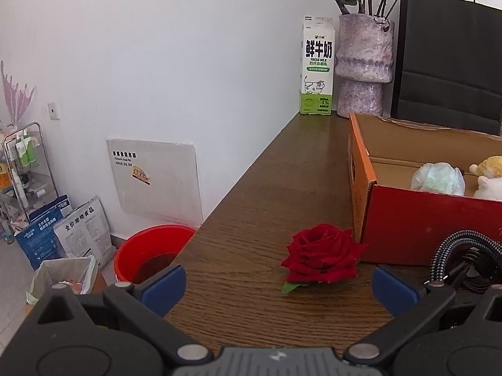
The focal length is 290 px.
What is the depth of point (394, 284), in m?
0.112
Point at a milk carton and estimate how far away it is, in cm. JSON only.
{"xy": [317, 46], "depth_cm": 58.6}
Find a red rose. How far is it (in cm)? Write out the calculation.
Pixel: (324, 253)
Edges: (289, 253), (361, 253)
Apparent span = 361 - 289 = 72 px
Physical span ~ 5.3 cm
Distance = focal length * physical span / apparent span = 290 * 5.3 / 72 = 21.3 cm
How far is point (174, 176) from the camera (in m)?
0.987
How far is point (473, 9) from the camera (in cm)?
43.4
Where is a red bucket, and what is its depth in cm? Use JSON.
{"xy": [147, 251], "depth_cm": 100.9}
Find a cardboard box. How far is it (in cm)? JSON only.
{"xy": [402, 225], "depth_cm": 20.1}
